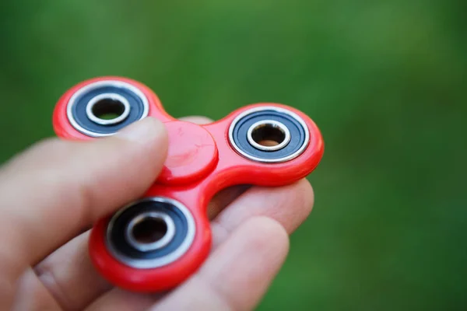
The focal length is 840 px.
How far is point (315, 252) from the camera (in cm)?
30.3
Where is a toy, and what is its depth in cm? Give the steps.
Location: (184, 177)
Endpoints: (93, 228), (312, 121)
Span in the image = sqrt((312 - 93)^2 + (228 - 121)^2) = 244 px
True span ≈ 6.5 cm
Depth = focal length * true span / span in the image = 840 * 6.5 / 244 = 22.4 cm
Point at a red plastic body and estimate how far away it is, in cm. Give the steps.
Location: (191, 182)
Endpoints: (90, 242), (307, 117)
Span in the image = sqrt((307 - 90)^2 + (242 - 117)^2) = 250 px
True span ≈ 6.7 cm
Depth = focal length * true span / span in the image = 840 * 6.7 / 250 = 22.5 cm
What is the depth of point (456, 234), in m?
0.30
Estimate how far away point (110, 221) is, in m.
0.21
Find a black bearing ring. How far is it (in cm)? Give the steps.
Location: (156, 248)
Endpoints: (107, 245), (194, 221)
Span in the image = sqrt((194 - 107)^2 + (245 - 221)^2) = 90 px
True span ≈ 2.2 cm
Depth = focal length * true span / span in the image = 840 * 2.2 / 90 = 20.5 cm
